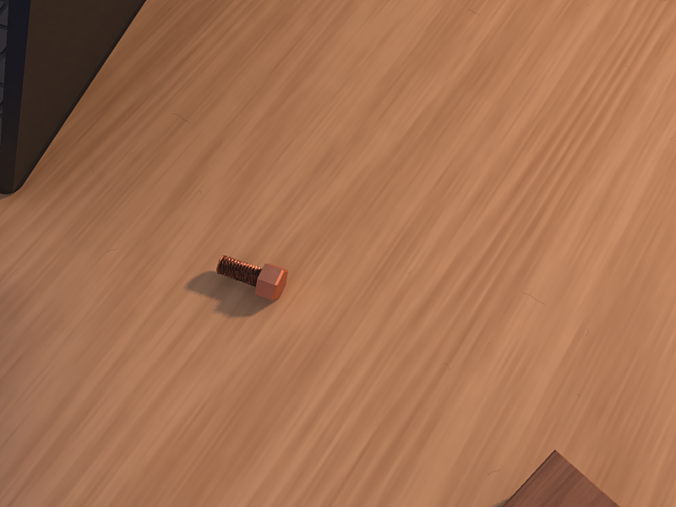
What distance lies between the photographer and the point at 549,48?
50.3cm

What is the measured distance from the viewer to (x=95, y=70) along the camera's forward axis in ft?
1.613

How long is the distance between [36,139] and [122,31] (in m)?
0.105

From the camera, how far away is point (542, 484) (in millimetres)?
325

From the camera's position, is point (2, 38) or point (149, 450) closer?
point (149, 450)

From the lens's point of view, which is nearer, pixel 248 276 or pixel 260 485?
pixel 260 485

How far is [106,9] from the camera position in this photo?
0.433m

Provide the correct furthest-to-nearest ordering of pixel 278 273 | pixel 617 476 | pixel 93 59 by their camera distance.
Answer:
pixel 93 59, pixel 278 273, pixel 617 476

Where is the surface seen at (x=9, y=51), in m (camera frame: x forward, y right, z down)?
(0.337, -0.127, -0.078)

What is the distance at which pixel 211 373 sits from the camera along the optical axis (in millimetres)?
404

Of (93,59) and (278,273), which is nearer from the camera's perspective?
(278,273)

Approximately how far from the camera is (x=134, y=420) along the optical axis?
394 mm

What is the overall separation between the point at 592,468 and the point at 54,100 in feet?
1.003

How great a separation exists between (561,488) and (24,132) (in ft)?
0.919

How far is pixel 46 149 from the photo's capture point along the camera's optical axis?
1.536ft

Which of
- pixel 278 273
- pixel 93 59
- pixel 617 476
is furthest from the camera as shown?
pixel 93 59

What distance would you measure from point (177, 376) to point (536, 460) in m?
0.166

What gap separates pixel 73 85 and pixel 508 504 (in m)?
0.301

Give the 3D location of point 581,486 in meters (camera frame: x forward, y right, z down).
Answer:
(0.325, 0.091, 0.087)

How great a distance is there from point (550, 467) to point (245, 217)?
201 mm

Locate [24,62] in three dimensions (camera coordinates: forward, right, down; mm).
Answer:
(340, -122, -74)

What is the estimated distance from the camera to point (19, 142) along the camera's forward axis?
40.4cm

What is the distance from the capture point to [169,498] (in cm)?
37.6
